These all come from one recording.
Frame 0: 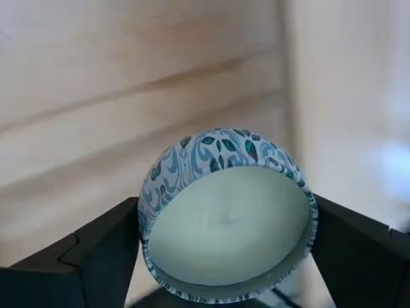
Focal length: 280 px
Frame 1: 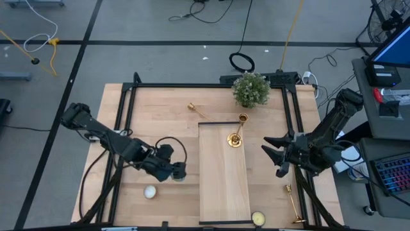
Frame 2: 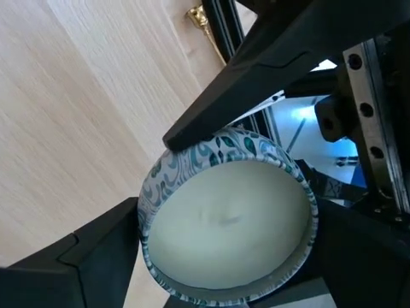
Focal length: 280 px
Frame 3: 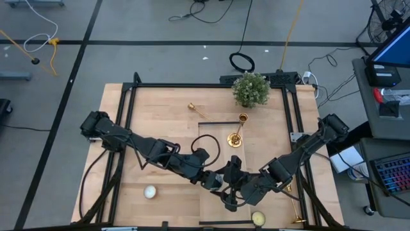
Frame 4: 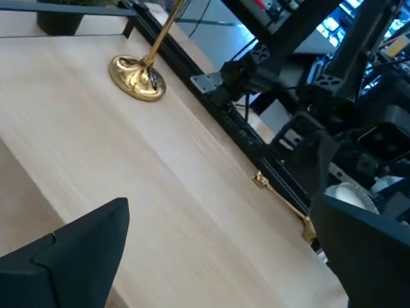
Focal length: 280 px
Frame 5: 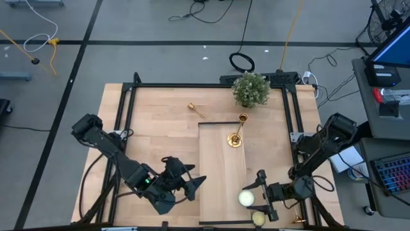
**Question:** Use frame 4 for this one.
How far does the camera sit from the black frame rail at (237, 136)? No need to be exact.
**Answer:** Looks like 0.62 m.

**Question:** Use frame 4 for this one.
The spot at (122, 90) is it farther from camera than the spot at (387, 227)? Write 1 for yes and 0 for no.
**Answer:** 1

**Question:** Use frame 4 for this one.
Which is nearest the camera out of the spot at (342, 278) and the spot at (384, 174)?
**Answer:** the spot at (342, 278)

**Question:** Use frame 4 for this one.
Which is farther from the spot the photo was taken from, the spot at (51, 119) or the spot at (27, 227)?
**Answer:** It would be the spot at (27, 227).

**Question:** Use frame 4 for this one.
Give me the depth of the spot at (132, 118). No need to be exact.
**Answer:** It's about 0.27 m away.

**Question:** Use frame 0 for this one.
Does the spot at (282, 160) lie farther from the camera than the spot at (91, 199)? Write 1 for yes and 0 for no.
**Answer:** 0

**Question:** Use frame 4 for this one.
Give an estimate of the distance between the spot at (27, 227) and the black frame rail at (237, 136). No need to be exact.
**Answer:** About 0.44 m, straight-line.

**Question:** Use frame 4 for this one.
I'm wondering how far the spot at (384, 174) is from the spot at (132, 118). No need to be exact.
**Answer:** Roughly 0.29 m in a straight line.

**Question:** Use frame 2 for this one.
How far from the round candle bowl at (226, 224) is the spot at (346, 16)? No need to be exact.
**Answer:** 0.07 m

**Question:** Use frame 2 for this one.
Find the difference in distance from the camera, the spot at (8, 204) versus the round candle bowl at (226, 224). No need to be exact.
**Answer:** That's about 0.04 m.

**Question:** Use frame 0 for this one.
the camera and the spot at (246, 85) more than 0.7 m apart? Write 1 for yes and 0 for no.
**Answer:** 0

